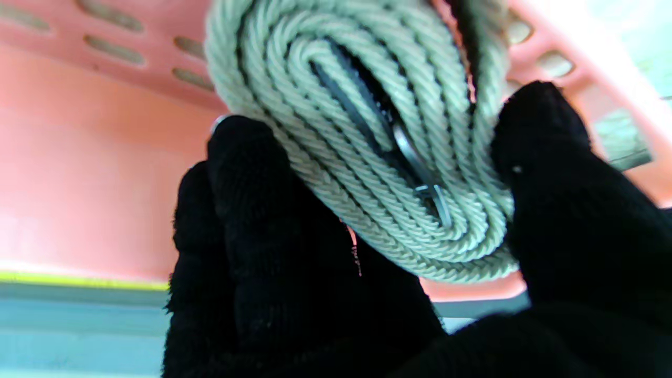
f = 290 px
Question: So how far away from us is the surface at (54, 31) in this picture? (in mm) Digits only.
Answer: 102

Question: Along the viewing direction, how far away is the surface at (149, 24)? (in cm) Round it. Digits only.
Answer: 10

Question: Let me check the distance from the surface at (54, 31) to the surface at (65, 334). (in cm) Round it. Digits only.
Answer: 35

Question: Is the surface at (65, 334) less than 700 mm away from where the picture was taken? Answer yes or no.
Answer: yes

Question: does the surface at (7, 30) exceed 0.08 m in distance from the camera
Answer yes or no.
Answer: yes

